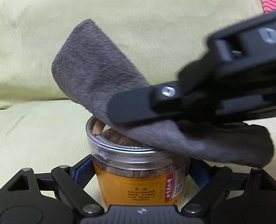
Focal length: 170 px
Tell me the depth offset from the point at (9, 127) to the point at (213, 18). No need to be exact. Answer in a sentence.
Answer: The distance from the camera to the point at (213, 18) exceeds that to the point at (9, 127) by 6 centimetres.
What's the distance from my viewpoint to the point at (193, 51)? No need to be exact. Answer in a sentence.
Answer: In this image, the depth of the point at (193, 51) is roughly 38 centimetres.
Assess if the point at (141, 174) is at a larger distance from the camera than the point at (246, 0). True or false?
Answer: false
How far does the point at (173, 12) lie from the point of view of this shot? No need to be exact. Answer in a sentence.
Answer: Seen from the camera, the point at (173, 12) lies at a depth of 35 centimetres.
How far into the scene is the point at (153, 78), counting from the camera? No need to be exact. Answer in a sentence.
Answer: The point at (153, 78) appears at a camera distance of 41 centimetres.
